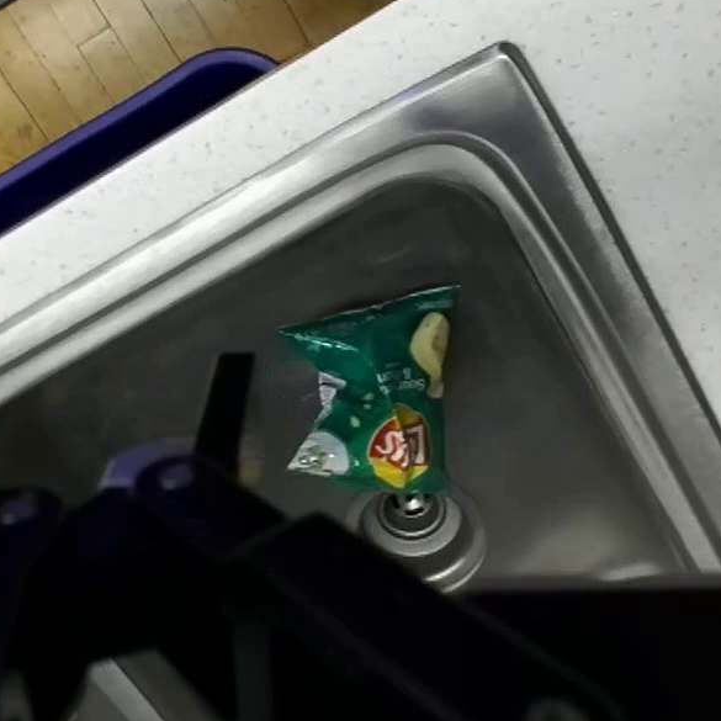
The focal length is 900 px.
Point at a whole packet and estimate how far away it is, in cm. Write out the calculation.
Location: (385, 390)
Edges: (359, 486), (370, 306)
Apparent size = sqrt((370 - 359)^2 + (486 - 306)^2) = 180 px
True size ≈ 12.0 cm
Depth = focal length * true size / apparent size = 900 * 12.0 / 180 = 60.0 cm
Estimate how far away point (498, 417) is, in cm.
66.2
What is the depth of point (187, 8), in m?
1.277
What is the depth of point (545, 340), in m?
0.636
